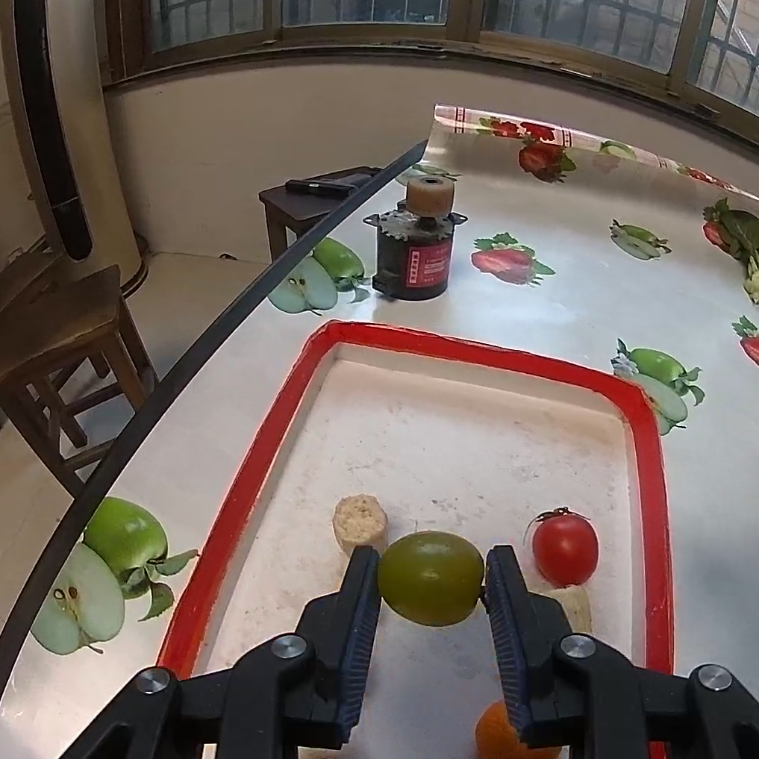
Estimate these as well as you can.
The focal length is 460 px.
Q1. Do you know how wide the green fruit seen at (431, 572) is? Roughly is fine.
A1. 1 inch.

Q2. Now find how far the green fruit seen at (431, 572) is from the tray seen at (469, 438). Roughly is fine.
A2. 6 inches.

